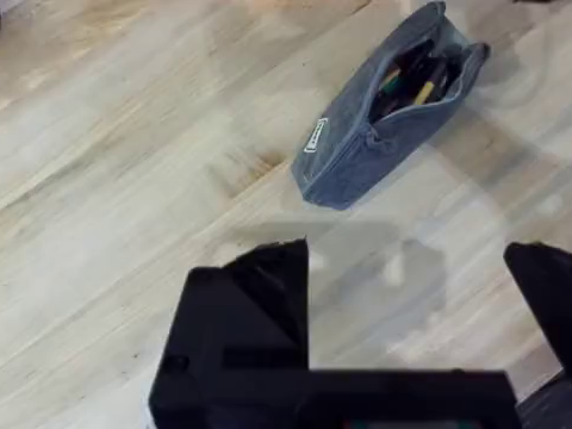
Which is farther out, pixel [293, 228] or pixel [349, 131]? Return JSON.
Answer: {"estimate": "pixel [293, 228]"}
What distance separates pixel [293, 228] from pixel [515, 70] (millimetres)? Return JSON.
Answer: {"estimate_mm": 307}
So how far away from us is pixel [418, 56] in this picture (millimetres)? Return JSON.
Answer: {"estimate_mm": 452}
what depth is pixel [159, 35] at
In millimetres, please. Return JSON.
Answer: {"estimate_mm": 494}
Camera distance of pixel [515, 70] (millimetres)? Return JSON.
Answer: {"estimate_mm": 479}
